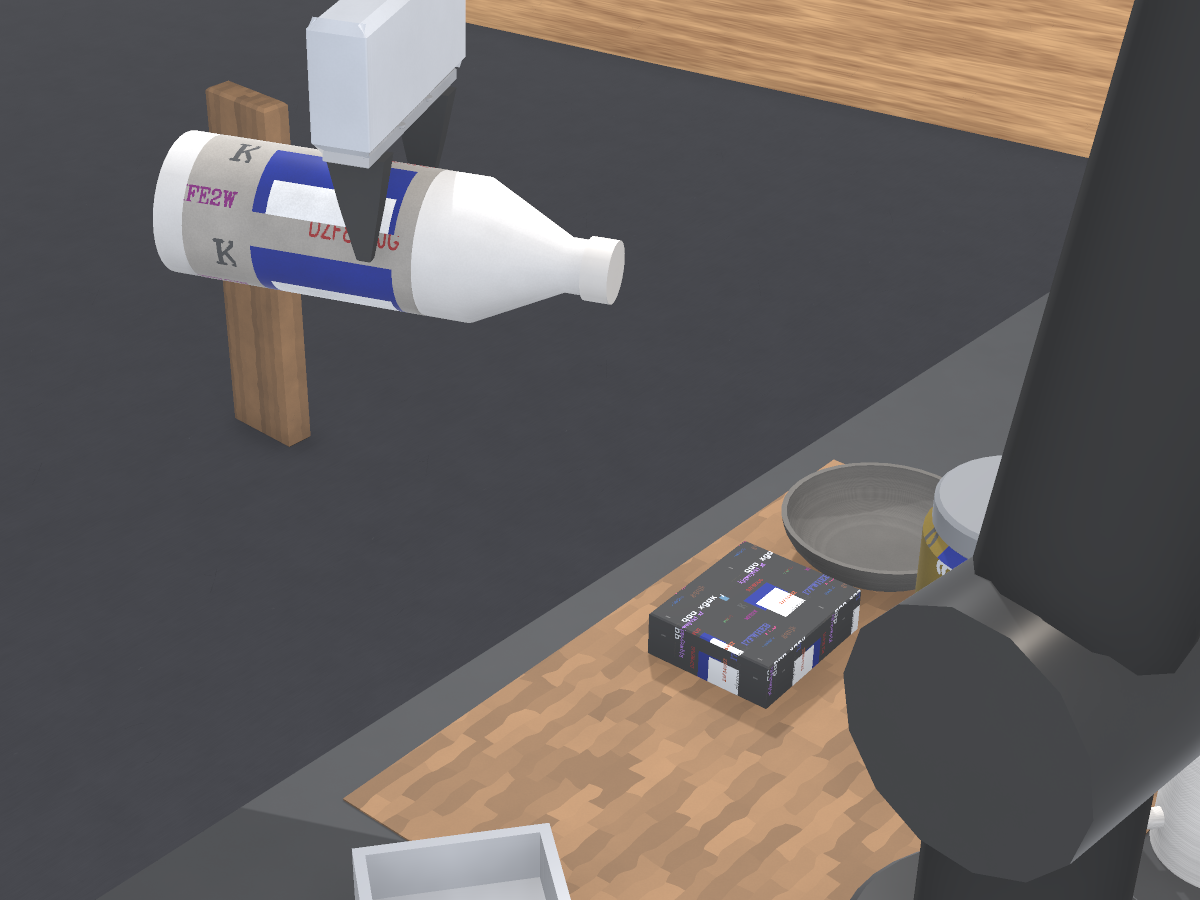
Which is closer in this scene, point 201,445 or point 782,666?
point 782,666

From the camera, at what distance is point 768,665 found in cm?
100.6

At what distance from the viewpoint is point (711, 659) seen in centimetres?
102.7

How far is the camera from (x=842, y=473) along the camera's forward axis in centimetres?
116.1

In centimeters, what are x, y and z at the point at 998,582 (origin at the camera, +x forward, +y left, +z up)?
(70.4, -13.9, -4.6)

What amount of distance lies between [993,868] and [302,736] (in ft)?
5.096

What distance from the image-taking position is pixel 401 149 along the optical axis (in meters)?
3.588

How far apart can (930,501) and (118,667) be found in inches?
54.33

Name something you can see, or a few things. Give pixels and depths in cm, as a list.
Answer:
- box (754, 623): 103.5 cm
- bowl (861, 522): 115.7 cm

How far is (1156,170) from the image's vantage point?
1.954 feet

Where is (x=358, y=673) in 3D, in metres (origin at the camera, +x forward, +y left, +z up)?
(2.298, 0.274, -0.254)

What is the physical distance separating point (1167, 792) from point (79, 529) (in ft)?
6.116

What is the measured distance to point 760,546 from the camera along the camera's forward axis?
1.143 meters

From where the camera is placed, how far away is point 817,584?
1.066m

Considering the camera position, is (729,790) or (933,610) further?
(729,790)

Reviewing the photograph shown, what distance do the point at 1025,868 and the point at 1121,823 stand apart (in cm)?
5.2

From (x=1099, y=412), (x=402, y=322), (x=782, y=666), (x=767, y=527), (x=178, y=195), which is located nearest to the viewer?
(x=1099, y=412)

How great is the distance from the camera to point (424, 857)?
0.888 metres
